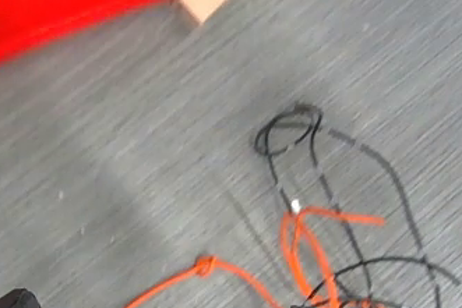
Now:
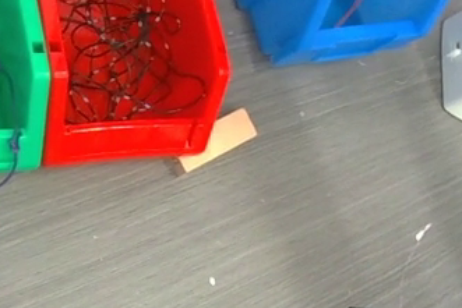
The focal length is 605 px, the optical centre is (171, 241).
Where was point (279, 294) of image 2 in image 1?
[424, 193]
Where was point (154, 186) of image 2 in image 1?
[148, 65]
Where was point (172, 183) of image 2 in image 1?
[182, 48]
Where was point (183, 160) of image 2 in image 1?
[189, 0]
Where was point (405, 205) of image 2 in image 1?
out of view
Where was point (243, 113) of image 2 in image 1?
out of view
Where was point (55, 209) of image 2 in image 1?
out of view
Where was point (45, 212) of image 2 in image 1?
out of view
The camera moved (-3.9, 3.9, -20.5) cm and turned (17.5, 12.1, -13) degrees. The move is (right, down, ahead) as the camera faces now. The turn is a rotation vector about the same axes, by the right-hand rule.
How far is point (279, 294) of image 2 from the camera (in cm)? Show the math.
In image 1: (424, 193)
Lens distortion: small
Without the rotation = (424, 193) rotated by (-17.5, -12.1, 13) degrees = (274, 420)
Disparity in y = 420 - 294 = 126 px
Pixels from centre = 420 - 241 = 179 px
Depth = (focal length × move down - pixels from centre × move ahead) / disparity = (605 × 3.9 - 179 × (-20.5)) / 126 = (2359.5 - (-3669.5)) / 126 = 6029 / 126 = 47.8 cm
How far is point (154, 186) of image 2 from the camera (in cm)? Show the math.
In image 1: (148, 65)
Lens distortion: small
Without the rotation = (148, 65) rotated by (-17.5, -12.1, 13) degrees = (40, 237)
Disparity in x = 40 - 154 = -114 px
Pixels from centre = 40 - 171 = -131 px
Depth = (focal length × move right - pixels from centre × move ahead) / disparity = (605 × (-3.9) - (-131) × (-20.5)) / (-114) = (-2359.5 - 2685.5) / (-114) = -5045 / (-114) = 44.3 cm
